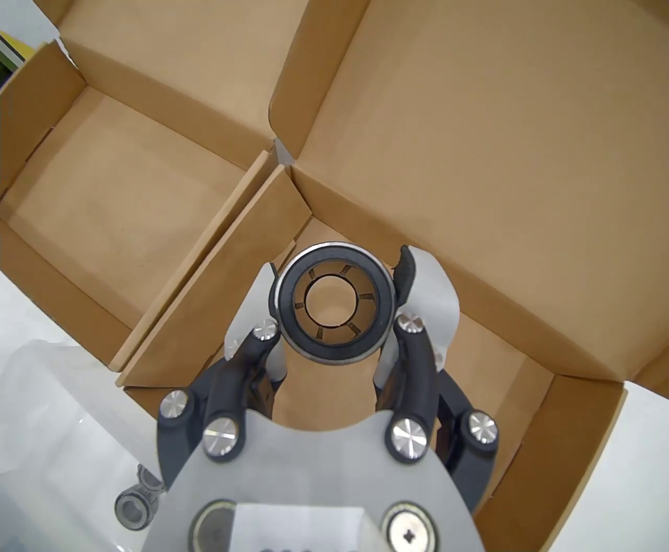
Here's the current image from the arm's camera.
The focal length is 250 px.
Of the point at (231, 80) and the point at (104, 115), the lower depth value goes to the point at (231, 80).
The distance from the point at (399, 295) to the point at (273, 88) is 203 mm.
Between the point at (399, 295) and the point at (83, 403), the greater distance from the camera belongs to the point at (83, 403).
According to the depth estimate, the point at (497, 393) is 226 mm from the camera.
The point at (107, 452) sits 226 mm from the camera.
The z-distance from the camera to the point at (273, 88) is 202 mm.
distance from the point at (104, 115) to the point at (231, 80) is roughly 210 mm
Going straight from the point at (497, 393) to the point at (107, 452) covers 383 mm.
